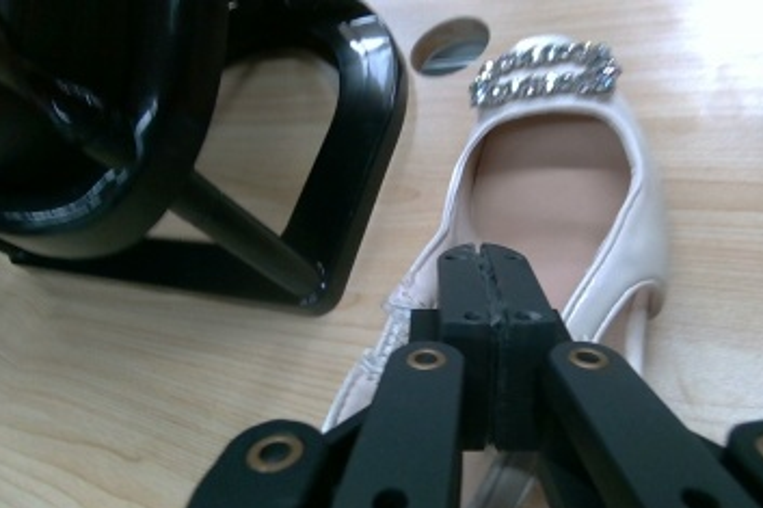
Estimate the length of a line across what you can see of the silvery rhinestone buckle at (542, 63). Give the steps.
Actual size ~ 1.7 cm
Endpoints: (541, 47), (546, 94)
Size in pixels = sqrt((546 - 541)**2 + (94 - 47)**2) = 47 px
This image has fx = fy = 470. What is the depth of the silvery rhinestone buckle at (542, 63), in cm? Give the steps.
Distance = focal length * actual size / size in pixels = 470 * 1.7 / 47 = 17.0 cm
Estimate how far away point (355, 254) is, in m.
0.23
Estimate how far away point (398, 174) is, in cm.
24.5
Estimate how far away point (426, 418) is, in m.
0.06
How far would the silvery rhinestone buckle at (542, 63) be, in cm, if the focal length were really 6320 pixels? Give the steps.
Distance = focal length * actual size / size in pixels = 6320 * 1.7 / 47 = 228.6 cm
